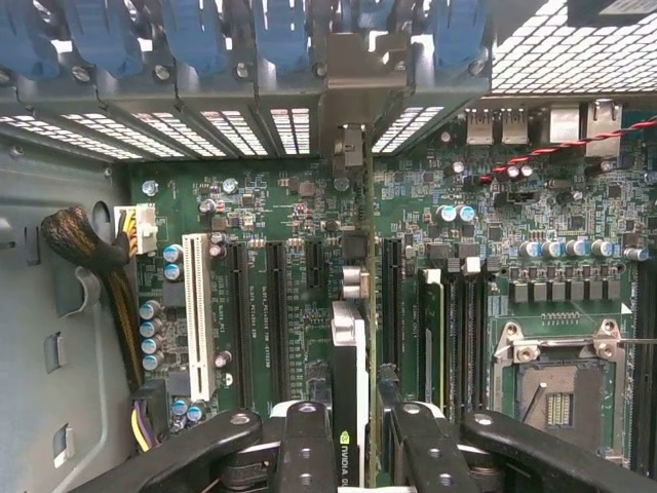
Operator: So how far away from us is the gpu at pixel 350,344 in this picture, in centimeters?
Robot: 13.0 cm
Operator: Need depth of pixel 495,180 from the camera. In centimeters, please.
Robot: 21.6 cm
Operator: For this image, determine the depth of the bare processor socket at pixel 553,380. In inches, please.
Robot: 8.8 in
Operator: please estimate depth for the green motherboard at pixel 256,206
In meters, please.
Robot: 0.213 m
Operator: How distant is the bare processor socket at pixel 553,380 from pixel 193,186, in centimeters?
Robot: 22.4 cm
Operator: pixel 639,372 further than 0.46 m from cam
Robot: Nope
